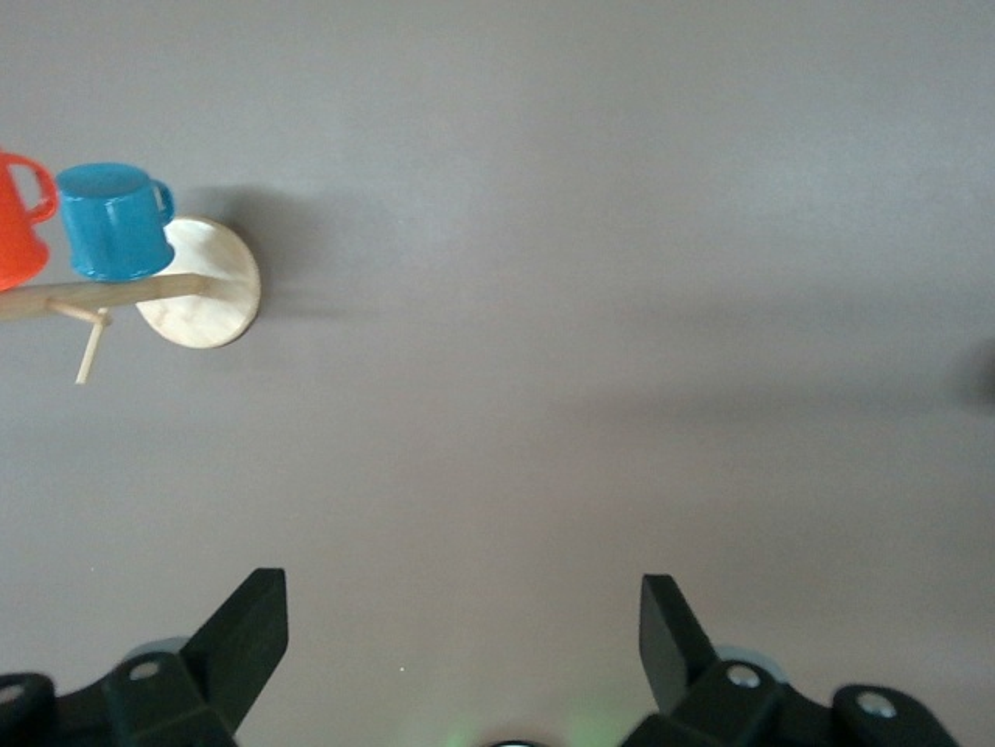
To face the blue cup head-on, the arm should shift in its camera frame up.
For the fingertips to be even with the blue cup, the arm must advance 0.29 meters.
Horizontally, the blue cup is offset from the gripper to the left.
